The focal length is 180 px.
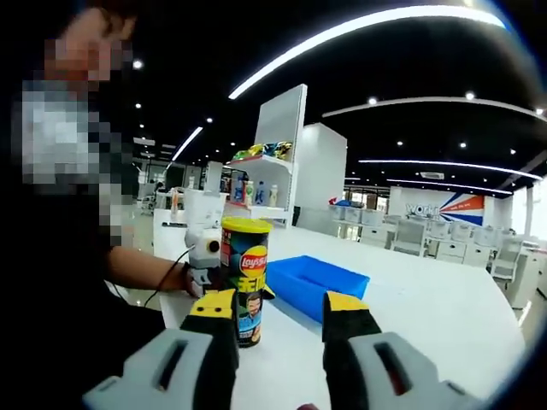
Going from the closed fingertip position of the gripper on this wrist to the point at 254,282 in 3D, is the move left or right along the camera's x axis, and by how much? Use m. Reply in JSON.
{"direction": "left", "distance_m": 0.049}

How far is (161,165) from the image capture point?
5187 mm

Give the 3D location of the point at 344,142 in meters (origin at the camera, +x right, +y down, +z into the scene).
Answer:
(1.422, -1.482, 3.802)

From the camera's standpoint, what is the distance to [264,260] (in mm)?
231

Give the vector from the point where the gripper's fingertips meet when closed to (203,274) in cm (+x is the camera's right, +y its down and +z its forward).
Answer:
(-15.9, 7.1, 17.0)

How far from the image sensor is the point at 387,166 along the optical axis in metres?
4.991

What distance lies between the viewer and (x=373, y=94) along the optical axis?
2316mm

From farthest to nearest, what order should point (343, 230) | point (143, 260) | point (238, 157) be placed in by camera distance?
1. point (343, 230)
2. point (238, 157)
3. point (143, 260)

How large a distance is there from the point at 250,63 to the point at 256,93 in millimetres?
881

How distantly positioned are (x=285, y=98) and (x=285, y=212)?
44.84 inches

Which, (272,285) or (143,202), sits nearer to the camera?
(272,285)

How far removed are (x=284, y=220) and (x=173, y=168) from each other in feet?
17.478

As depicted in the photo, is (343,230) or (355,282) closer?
(355,282)

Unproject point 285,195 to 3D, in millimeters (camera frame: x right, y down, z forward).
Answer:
(25, -94, 1477)

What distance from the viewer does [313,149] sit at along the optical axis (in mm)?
3173

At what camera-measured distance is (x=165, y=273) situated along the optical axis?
12.62 inches

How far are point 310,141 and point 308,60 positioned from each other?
5.147 feet

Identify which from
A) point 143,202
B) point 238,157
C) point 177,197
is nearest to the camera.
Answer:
point 177,197

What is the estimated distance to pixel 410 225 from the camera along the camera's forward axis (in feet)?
6.232

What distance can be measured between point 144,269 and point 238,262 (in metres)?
0.278

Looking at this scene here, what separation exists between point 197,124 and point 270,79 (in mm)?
2714

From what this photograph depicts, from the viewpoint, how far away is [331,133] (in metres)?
3.438

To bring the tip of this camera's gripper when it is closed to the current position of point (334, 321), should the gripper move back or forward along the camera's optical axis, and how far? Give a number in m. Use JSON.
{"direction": "back", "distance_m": 0.059}

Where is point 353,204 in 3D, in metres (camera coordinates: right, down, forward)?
(1.167, -0.035, 2.841)

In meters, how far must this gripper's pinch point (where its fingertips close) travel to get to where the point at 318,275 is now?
0.425

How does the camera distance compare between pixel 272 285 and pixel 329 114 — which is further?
pixel 329 114

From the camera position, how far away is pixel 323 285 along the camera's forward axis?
19.49 inches
